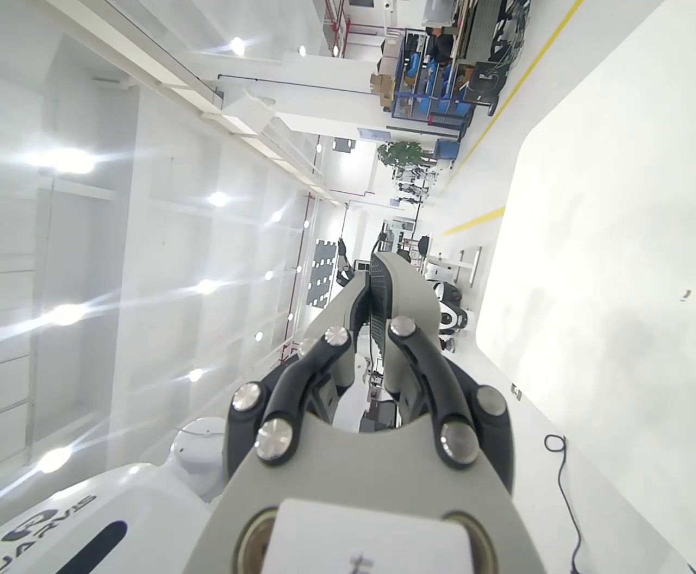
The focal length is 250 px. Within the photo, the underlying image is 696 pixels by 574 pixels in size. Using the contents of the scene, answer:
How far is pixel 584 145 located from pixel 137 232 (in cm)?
553.9

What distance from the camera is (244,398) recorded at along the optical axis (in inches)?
2.80

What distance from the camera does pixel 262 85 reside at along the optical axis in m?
5.005

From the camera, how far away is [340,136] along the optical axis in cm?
565.1

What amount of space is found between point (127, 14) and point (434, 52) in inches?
181.44

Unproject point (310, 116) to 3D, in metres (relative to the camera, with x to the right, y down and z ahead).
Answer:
(-1.205, -3.145, 4.995)

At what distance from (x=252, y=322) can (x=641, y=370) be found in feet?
23.942

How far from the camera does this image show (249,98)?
4700mm

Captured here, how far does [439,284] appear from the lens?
10.585 feet

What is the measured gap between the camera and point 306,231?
8.256 metres

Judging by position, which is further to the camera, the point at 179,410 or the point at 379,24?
the point at 379,24

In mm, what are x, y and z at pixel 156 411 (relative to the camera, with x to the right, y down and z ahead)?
(-4103, 2755, 4679)

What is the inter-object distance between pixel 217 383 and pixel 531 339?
23.596ft

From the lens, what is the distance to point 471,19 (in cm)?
314.6

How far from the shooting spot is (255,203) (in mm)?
6181

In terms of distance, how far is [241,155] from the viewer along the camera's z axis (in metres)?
5.618

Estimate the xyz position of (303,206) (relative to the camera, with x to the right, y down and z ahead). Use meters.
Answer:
(-2.169, -2.051, 7.975)

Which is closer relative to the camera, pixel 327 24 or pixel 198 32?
pixel 198 32

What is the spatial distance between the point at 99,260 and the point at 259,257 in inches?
120.09

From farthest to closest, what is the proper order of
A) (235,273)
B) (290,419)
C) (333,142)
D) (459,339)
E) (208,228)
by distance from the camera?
(333,142) > (235,273) > (208,228) > (459,339) > (290,419)

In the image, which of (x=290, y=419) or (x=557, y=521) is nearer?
(x=290, y=419)

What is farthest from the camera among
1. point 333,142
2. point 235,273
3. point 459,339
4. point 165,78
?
point 333,142

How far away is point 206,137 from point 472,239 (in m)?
5.422
